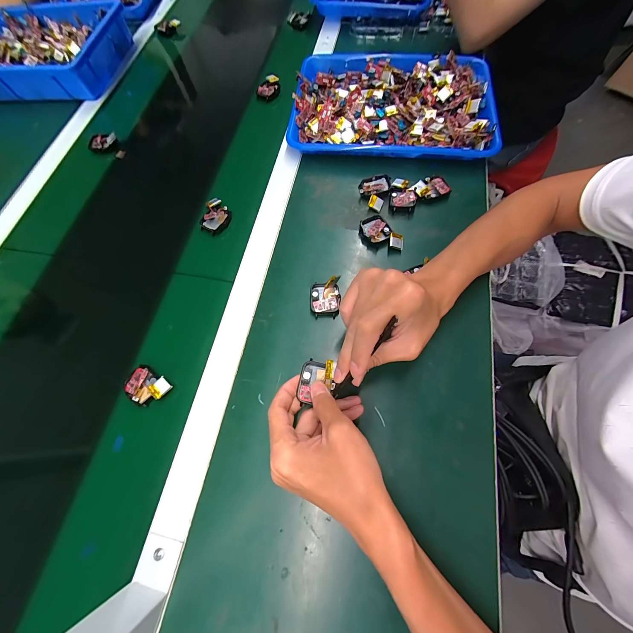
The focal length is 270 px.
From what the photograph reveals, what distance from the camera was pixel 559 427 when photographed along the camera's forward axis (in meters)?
0.354

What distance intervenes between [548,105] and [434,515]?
88.6cm

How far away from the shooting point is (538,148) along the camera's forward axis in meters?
0.748

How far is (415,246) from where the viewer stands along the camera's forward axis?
1.266ft

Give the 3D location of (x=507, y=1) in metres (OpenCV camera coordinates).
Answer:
(0.350, -0.577, 0.500)

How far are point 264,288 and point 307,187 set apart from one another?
0.189m

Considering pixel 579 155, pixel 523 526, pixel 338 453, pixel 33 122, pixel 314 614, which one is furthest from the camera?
pixel 579 155

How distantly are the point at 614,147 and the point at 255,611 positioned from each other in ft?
6.787

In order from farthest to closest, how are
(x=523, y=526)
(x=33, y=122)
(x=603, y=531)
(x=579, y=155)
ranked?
(x=579, y=155), (x=33, y=122), (x=523, y=526), (x=603, y=531)

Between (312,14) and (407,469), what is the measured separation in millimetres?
893

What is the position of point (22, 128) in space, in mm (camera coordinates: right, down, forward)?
(-608, -389, 564)

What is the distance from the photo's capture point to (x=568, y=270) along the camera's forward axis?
2.204 ft

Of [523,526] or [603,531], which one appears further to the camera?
[523,526]

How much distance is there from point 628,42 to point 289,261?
227.2cm

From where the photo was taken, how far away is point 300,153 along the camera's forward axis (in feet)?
1.458

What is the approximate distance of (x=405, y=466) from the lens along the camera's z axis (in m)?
0.287

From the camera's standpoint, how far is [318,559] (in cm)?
26.1

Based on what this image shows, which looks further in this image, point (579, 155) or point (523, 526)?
point (579, 155)

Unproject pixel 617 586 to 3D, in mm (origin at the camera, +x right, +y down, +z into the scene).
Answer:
(271, 244, 246)

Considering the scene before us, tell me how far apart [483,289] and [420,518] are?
0.265 meters

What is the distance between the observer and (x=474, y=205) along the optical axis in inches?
16.08

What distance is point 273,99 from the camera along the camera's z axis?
0.529 m

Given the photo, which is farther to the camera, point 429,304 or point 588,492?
point 588,492
